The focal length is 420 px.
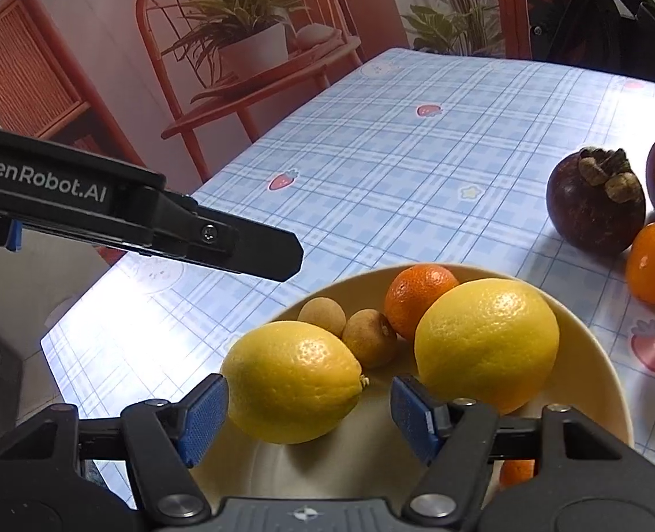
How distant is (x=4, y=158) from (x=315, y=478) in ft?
0.583

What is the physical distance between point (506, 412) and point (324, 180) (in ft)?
0.853

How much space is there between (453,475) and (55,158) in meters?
0.114

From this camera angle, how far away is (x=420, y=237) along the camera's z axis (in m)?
0.279

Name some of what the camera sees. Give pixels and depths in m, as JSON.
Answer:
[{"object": "tangerine", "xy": [416, 292], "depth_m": 0.197}, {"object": "plate", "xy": [591, 356], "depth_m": 0.154}]

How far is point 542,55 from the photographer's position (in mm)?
1043

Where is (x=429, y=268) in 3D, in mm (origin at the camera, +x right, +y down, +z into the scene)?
(50, 1, 205)

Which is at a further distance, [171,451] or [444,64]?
[444,64]

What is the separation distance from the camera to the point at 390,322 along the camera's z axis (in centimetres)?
20.8

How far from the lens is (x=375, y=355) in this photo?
204mm

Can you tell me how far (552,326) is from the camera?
0.154m

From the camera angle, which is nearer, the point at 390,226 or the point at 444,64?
the point at 390,226

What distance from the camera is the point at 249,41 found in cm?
77.4

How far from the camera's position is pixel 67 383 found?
0.976ft

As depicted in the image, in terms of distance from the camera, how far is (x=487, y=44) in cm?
94.0

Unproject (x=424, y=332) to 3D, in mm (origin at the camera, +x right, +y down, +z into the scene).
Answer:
(39, 27, 169)

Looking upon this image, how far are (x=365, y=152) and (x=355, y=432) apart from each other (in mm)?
262

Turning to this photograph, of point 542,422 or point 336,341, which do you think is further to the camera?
point 336,341
